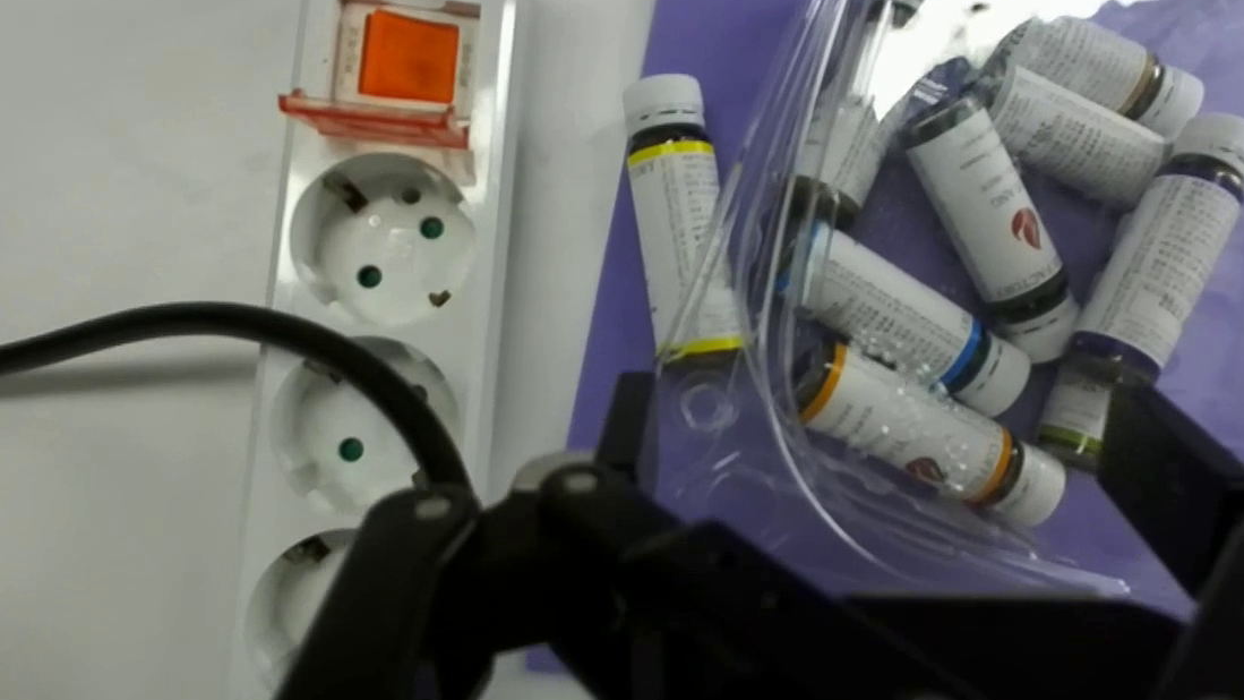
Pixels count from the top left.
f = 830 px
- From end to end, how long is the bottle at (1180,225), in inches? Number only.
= 3.2
